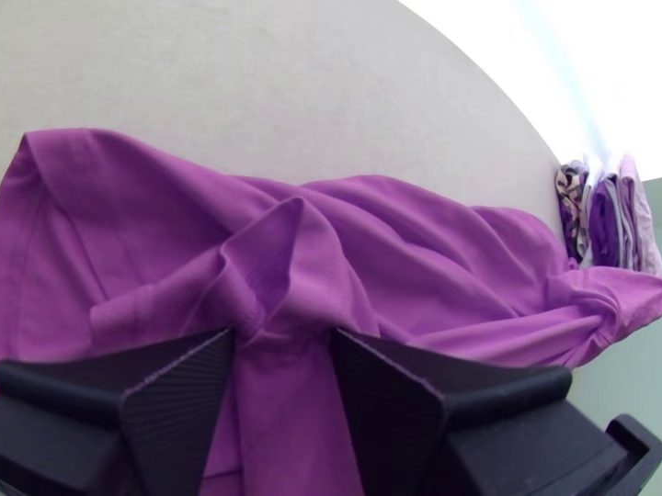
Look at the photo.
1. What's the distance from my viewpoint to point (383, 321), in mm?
Around 167mm
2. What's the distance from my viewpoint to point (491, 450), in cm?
Around 3.8cm
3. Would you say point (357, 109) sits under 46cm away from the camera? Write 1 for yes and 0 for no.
1
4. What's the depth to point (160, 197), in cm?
Around 10.5cm
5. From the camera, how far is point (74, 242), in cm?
Around 9.0cm
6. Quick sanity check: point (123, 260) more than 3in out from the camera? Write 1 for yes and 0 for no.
1
